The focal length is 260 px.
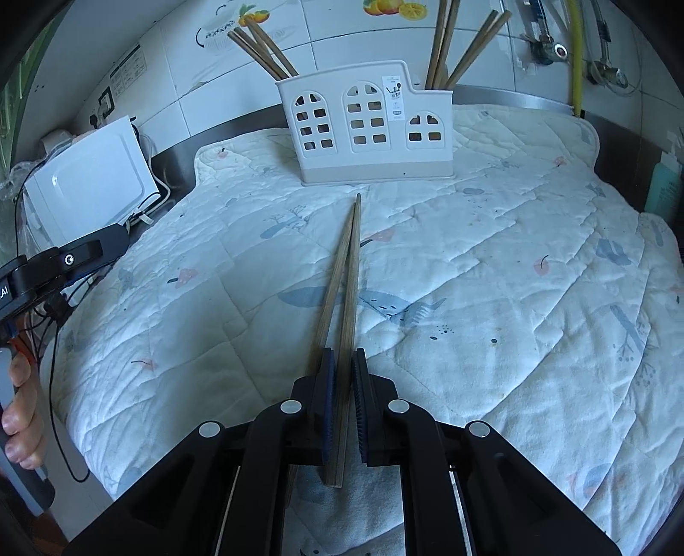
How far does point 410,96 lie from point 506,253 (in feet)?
0.614

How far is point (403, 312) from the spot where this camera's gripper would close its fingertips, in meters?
0.044

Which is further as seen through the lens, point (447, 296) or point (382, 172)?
point (382, 172)

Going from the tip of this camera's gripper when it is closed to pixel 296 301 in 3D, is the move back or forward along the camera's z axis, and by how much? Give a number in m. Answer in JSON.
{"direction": "forward", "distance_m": 0.036}

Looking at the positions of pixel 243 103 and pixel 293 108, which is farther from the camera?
pixel 243 103

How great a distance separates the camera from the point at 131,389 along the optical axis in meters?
0.132

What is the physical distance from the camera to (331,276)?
0.570ft

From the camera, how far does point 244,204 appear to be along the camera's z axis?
0.311 metres

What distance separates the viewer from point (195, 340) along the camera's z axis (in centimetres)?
15.6

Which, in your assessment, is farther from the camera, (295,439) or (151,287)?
(151,287)

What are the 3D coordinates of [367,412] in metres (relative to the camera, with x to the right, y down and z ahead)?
(0.009, 0.039, 0.079)

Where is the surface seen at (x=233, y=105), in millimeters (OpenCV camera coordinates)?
(-214, -370, 396)

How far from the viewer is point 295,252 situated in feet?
0.673

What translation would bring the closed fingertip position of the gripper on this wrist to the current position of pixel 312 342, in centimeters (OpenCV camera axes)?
(-1.7, -0.9, 1.0)

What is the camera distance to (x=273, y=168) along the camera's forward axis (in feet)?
1.359

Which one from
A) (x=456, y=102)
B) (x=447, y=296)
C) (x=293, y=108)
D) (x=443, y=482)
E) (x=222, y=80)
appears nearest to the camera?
(x=443, y=482)

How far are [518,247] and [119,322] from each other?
0.357 metres

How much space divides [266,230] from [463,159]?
288mm

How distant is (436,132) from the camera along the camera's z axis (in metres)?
0.236

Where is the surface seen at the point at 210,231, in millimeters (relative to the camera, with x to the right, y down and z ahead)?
(-151, -70, 275)

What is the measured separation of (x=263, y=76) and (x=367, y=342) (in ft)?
1.626

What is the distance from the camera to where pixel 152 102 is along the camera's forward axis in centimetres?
39.1

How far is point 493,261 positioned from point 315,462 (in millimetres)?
162

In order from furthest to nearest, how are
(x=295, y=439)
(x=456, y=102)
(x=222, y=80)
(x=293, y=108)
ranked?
(x=222, y=80) > (x=456, y=102) > (x=293, y=108) > (x=295, y=439)

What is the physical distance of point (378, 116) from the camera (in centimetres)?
23.4

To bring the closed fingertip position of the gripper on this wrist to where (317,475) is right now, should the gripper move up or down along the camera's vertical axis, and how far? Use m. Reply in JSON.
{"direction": "down", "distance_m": 0.039}
